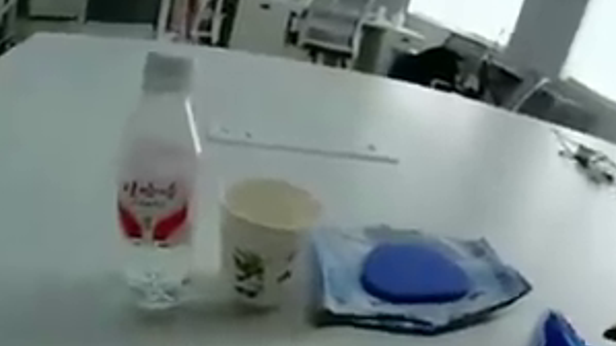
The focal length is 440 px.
Going by the image alone, is the blue disc on the right or the left of the paper cup?
right
Which way, up or down in the image, would the blue disc have to slide to end up at the paper cup?
up
Is the paper cup skinnier than 3 centimeters? Yes or no?
No
